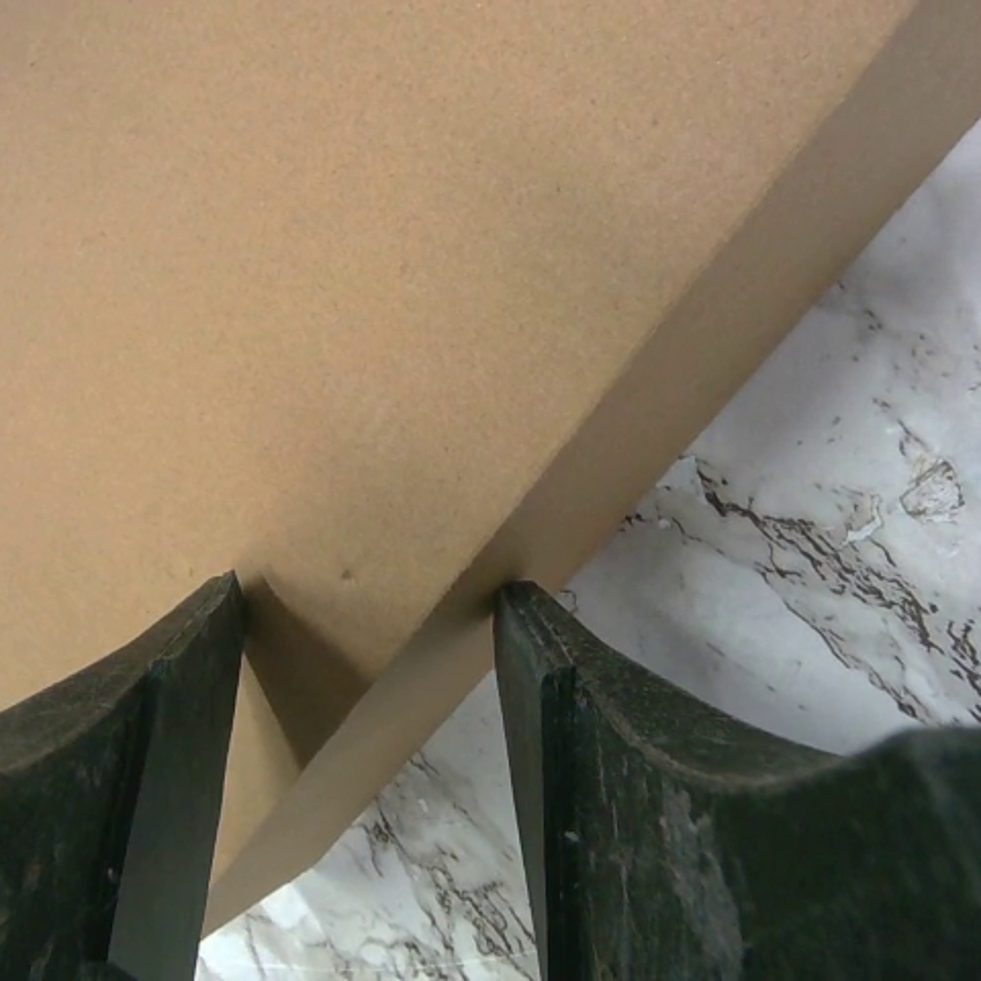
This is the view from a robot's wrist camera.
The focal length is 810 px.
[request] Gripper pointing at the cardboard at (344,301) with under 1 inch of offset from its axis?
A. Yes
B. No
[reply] B. No
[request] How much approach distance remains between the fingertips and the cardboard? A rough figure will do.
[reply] 1 inch
